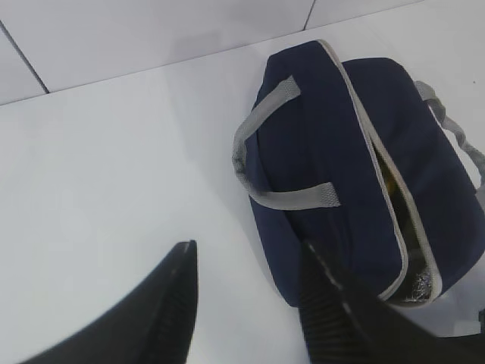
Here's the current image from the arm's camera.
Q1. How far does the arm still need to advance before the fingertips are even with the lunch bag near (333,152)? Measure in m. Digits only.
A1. 0.154

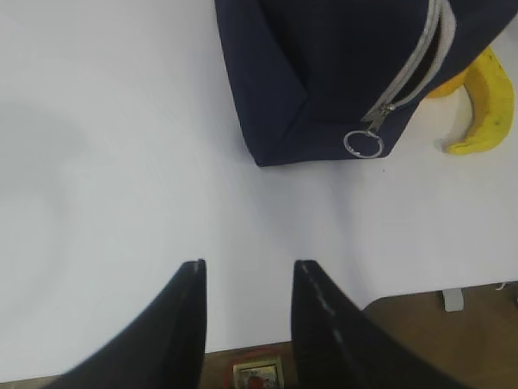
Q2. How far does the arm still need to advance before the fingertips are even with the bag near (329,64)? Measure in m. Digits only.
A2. 0.177

